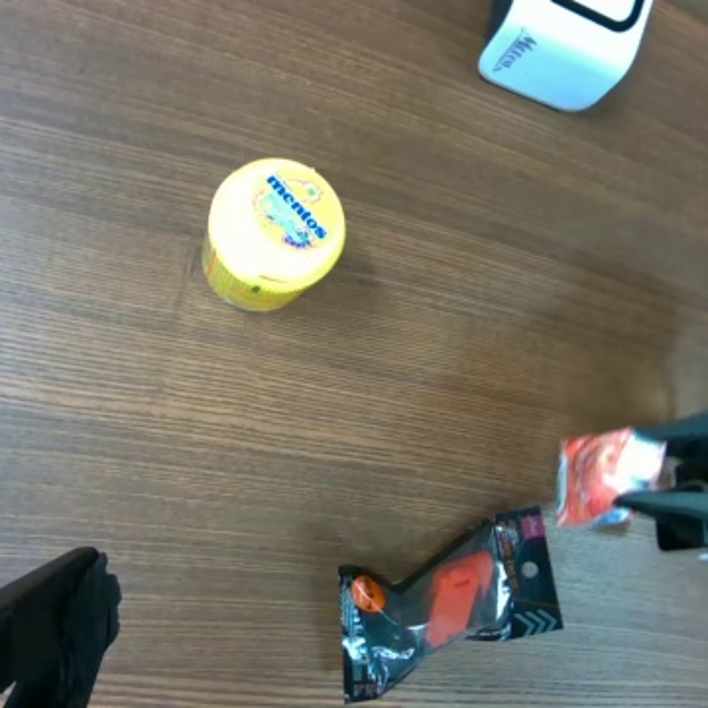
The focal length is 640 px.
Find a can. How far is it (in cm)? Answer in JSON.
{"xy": [272, 248], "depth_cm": 26.1}
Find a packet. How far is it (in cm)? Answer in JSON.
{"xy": [478, 596], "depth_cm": 37.2}
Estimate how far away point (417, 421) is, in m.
0.387
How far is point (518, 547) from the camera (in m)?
0.389
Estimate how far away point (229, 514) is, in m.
0.341
